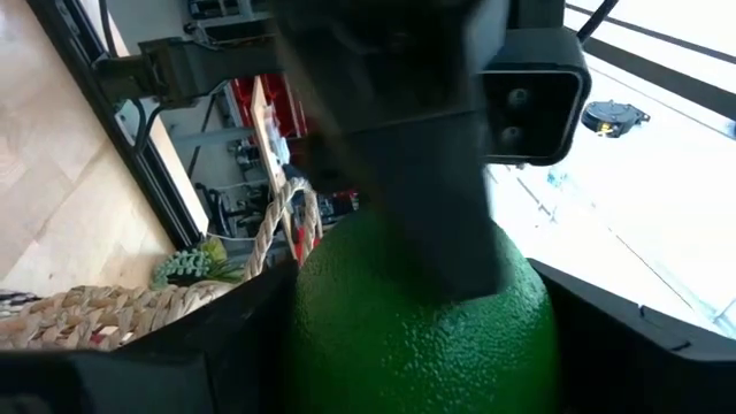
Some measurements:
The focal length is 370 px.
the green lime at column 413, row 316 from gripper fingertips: 37 mm
